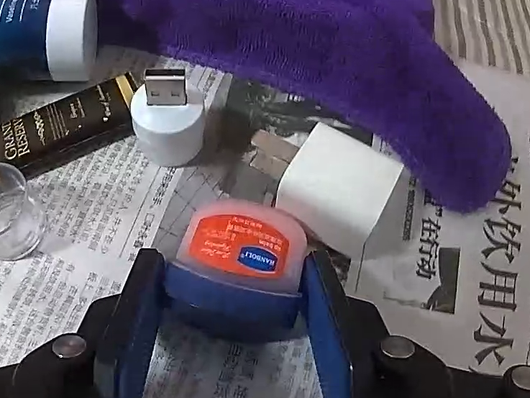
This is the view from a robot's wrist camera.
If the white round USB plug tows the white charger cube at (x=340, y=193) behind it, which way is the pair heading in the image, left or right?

Left.

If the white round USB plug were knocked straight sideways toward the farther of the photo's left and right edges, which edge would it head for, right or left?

Right.

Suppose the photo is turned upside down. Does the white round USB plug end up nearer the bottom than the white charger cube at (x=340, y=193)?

Yes.

